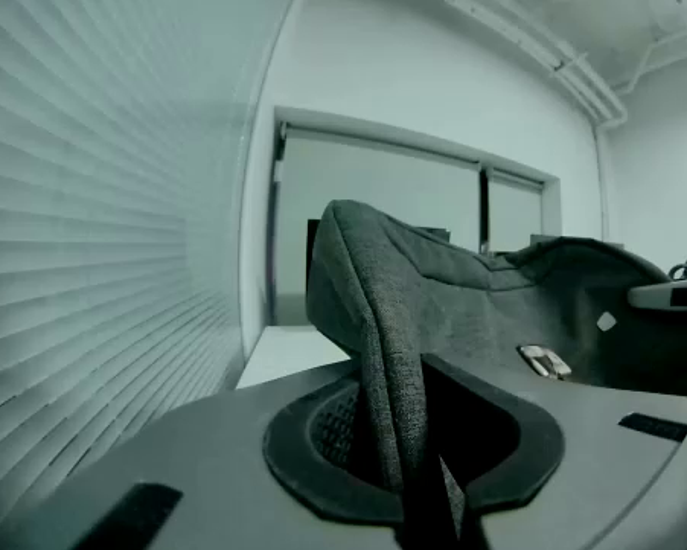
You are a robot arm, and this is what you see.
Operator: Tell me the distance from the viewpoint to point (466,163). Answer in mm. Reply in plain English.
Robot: In camera coordinates, point (466,163) has a depth of 1283 millimetres.
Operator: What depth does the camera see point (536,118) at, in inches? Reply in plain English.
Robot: Point (536,118) is at a depth of 46.2 inches.
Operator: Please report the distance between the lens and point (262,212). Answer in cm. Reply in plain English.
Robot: Along the camera's viewing axis, point (262,212) is 110.7 centimetres out.
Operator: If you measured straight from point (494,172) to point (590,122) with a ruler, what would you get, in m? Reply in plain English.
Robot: Point (590,122) lies at a distance from point (494,172) of about 1.944 metres.
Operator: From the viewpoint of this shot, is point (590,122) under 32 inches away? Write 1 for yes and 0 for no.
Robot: 0
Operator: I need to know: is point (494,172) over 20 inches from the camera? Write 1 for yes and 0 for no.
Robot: 1
